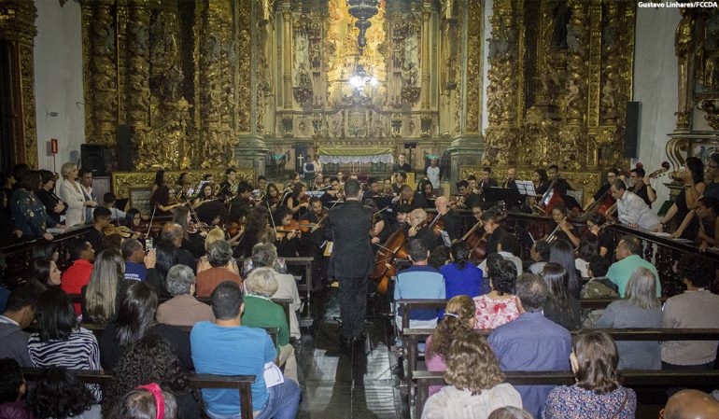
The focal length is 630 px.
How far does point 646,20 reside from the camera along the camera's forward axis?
14344mm

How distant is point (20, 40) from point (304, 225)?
20.7 feet

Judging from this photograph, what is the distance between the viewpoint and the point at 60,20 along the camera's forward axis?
1360 centimetres

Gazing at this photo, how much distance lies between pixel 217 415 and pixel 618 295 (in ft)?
12.6

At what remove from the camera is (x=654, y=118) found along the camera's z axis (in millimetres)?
13789

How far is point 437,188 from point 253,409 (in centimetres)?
1578

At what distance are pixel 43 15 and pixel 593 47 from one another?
1254 cm

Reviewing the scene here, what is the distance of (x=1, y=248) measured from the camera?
6.95 meters

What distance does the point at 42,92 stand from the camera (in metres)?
12.7

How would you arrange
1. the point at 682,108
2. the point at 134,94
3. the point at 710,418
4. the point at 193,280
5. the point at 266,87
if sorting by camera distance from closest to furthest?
1. the point at 710,418
2. the point at 193,280
3. the point at 682,108
4. the point at 134,94
5. the point at 266,87

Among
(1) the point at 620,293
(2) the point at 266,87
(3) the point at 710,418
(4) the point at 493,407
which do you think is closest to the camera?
(3) the point at 710,418

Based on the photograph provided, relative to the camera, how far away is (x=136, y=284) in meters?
4.32

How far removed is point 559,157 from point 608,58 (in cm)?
265

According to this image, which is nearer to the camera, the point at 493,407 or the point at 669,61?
the point at 493,407

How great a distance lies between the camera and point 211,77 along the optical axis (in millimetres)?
17453

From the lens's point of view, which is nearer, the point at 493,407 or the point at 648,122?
the point at 493,407

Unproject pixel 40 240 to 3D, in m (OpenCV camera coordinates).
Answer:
(-3.89, 0.38, 7.73)

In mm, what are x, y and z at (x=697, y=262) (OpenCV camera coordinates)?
(2717, 428, 5098)

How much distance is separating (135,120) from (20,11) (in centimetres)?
488

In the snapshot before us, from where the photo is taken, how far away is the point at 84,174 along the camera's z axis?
10.5 metres

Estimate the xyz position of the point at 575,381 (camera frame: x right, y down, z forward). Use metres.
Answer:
(1.28, 1.02, 3.74)

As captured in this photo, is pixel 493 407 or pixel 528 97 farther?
pixel 528 97

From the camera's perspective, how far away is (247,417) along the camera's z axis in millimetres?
3885
